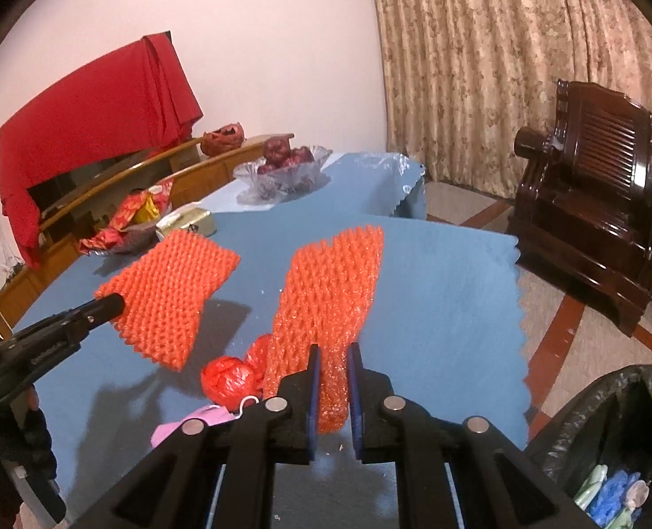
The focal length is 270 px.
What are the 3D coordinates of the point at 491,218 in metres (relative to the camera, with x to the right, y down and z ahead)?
(1.008, -0.298, 1.435)

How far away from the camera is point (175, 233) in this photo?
0.845 feet

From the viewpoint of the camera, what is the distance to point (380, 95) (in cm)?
211.4

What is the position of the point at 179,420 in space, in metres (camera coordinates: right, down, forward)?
(-0.146, 0.150, 0.208)

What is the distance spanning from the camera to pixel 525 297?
884 millimetres

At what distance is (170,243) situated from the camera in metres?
0.24

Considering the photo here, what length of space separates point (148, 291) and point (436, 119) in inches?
89.90

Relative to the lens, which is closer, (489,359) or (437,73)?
(489,359)

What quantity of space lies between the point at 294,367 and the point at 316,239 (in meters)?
0.33

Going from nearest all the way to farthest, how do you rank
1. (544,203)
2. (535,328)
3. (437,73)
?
(535,328) → (544,203) → (437,73)

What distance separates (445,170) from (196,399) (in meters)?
2.31

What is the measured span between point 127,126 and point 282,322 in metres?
1.44

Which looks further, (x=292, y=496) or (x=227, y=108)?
(x=227, y=108)

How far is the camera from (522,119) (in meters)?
1.30

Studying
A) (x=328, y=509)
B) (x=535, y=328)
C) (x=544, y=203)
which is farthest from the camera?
(x=544, y=203)

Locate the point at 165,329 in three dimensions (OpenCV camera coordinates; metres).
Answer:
(-0.129, 0.050, 0.186)

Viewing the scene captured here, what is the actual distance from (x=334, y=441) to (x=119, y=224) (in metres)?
0.70

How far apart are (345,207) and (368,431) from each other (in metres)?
0.51

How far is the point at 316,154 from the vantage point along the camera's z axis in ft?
2.32

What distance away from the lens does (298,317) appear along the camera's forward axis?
5.73 inches

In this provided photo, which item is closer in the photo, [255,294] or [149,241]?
[255,294]

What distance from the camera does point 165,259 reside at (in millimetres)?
229

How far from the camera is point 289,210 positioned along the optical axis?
574mm
